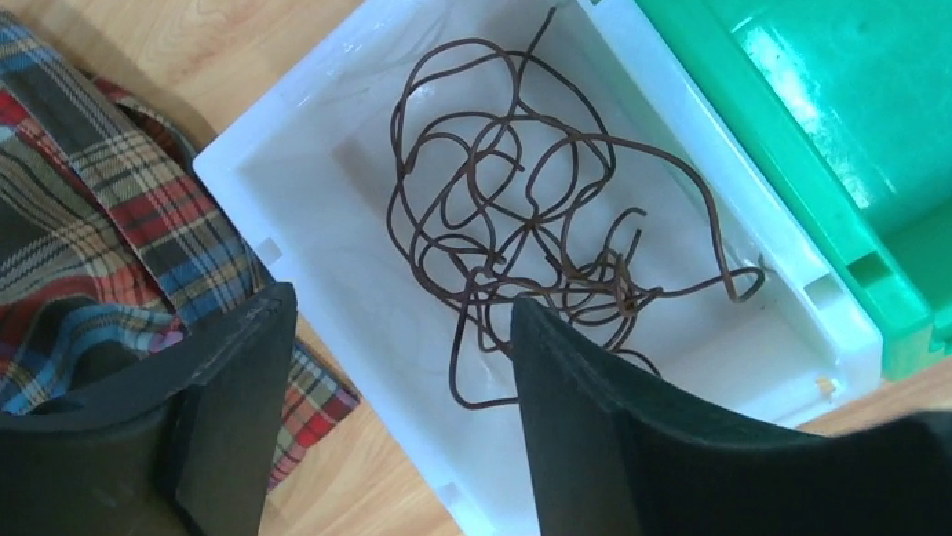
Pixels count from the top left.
Q1. How far is it, along the gripper's heading, from the fingertips to the white bin at 777,354? Round it.
A1. about 1 centimetre

Q2. Operator question: is the white bin at 777,354 to the gripper's left in this view? True or false?
A2. false

Q3. Determine the axial distance between the fingertips and the plaid cloth at 26,247. Round it.
A3. about 4 centimetres

Q4. In this wrist-cam shot, is the plaid cloth at 26,247 on the left or the right side of the fingers?
A4. left

